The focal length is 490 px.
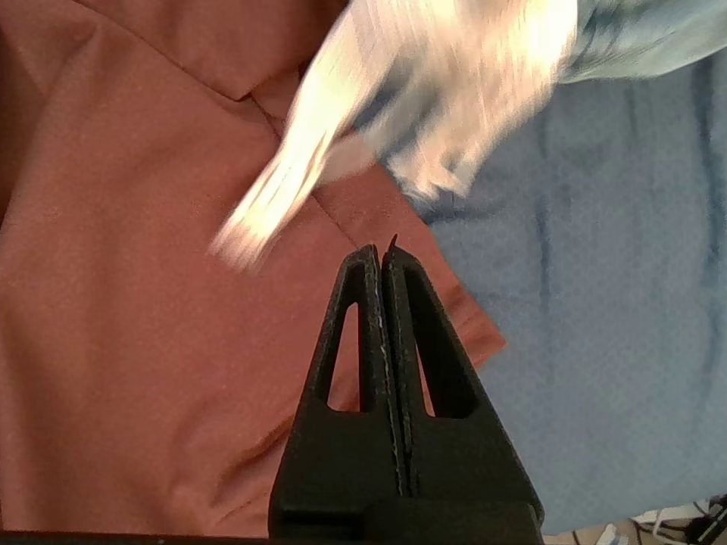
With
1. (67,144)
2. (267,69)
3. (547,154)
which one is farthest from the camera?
(547,154)

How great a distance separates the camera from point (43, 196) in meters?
0.171

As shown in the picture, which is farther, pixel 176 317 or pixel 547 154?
pixel 547 154

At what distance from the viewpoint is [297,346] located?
0.737 feet

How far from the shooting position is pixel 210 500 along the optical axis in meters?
0.216

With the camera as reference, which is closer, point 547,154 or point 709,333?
point 547,154

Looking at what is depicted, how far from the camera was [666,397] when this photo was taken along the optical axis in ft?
1.114

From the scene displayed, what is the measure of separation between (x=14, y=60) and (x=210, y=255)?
97 millimetres

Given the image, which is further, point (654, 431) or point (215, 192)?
point (654, 431)

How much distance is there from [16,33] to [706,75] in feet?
1.187

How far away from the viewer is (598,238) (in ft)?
0.988

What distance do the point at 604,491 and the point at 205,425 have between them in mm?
274

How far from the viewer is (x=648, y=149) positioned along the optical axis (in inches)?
11.98

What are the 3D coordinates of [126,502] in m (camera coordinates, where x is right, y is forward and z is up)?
(-0.098, 0.199, -0.096)

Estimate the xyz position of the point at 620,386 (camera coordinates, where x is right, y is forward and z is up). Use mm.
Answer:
(164, 323, -73)

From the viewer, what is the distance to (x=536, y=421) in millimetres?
304

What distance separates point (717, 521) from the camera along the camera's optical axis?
3.216 ft

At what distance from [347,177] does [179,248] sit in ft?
0.283

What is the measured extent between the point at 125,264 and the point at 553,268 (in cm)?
22.9

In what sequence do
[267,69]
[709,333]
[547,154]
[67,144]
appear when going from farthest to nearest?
[709,333], [547,154], [267,69], [67,144]

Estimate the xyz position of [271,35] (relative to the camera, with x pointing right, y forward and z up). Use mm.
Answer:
(-38, 205, 99)

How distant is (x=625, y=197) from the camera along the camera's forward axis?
30.3 centimetres

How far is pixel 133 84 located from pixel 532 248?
0.219m
